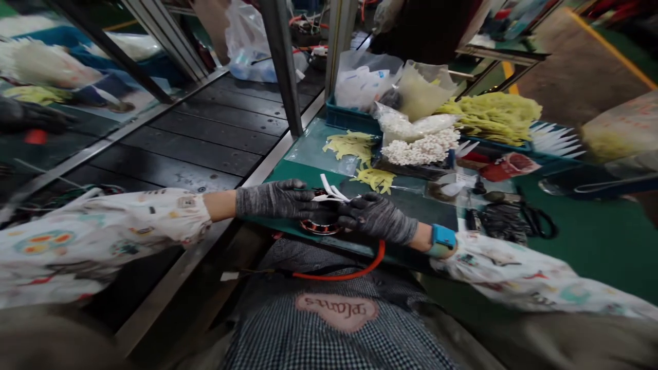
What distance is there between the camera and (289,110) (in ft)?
1.296

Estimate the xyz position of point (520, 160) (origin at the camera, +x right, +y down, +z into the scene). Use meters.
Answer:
(0.529, -0.093, 0.440)

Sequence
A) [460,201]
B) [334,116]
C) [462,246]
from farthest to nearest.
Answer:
[334,116] > [460,201] > [462,246]

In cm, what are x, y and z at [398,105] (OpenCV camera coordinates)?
(18.9, -28.3, 42.5)

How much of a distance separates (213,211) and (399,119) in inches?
15.85

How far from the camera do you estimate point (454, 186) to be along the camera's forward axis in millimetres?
405

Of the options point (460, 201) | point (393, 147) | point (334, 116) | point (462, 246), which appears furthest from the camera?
point (334, 116)

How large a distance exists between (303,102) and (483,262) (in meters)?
0.720

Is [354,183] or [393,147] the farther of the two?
[354,183]

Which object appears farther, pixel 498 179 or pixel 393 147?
pixel 498 179

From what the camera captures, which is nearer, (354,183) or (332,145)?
(354,183)

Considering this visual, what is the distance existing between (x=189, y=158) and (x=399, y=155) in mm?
544

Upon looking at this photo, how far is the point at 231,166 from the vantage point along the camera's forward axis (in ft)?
1.434

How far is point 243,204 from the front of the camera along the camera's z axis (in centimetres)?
24.8

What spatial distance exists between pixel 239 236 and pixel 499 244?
1.831 feet

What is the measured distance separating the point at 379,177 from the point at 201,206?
392 millimetres

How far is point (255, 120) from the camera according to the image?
533mm

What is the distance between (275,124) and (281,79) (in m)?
0.214

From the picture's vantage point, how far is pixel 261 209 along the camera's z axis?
25.3 centimetres

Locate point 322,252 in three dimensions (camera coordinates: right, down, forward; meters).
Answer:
(-0.011, 0.242, 0.440)

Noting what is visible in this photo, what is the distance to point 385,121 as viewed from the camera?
1.124ft

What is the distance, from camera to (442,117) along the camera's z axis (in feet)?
1.095

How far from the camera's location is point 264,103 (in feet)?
1.882
